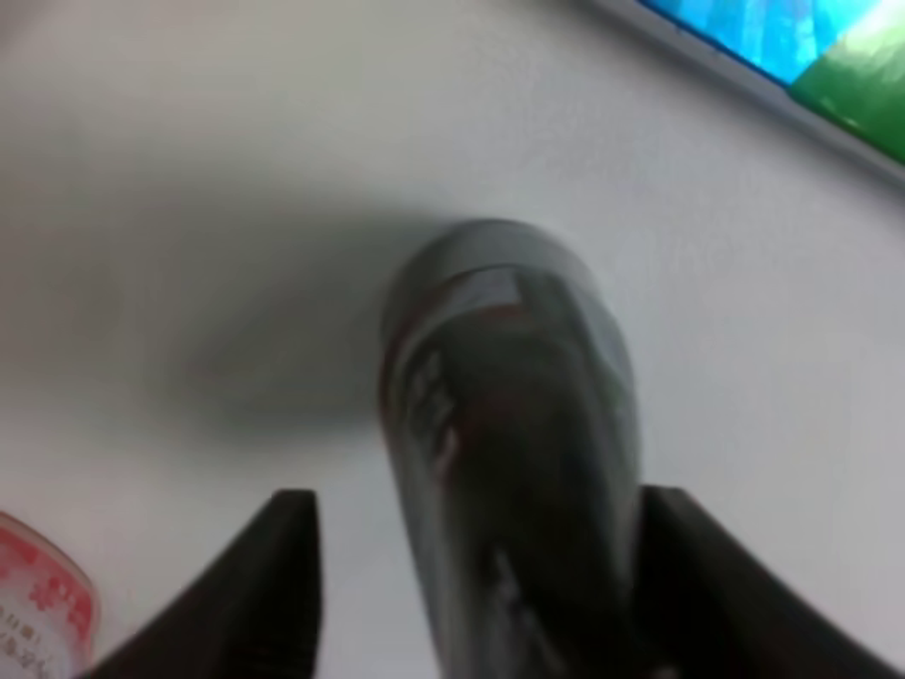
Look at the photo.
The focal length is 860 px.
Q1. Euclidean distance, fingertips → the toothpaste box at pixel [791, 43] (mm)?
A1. 84

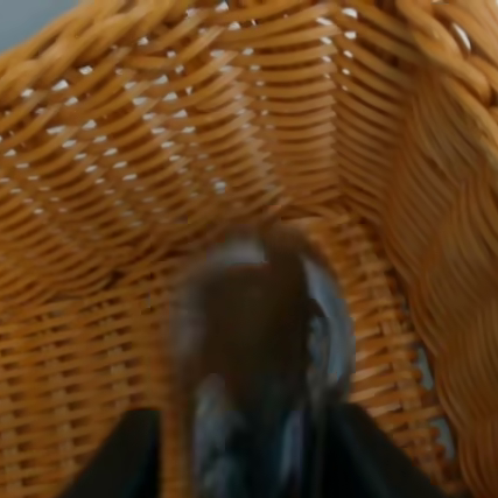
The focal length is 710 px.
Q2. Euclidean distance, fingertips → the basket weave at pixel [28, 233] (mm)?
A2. 122

